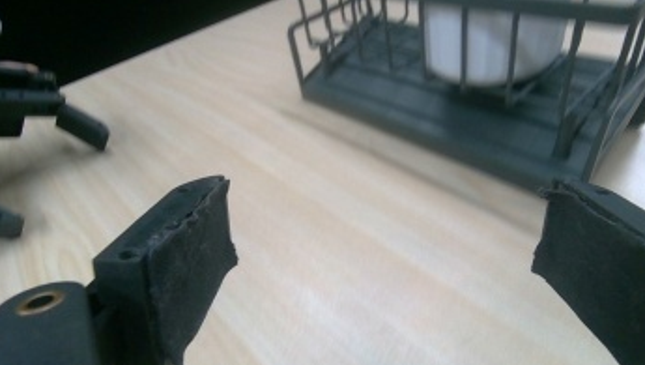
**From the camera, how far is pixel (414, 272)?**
Roughly 19.4 cm

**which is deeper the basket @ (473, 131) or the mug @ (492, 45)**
The basket

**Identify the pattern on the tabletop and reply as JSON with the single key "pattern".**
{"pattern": "wood grain"}

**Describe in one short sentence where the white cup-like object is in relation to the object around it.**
The white cup-like object is inside the dark wire rack.

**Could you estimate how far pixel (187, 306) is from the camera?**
Roughly 7.9 cm

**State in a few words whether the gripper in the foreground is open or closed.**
The gripper is open.

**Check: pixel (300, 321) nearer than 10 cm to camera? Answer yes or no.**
No

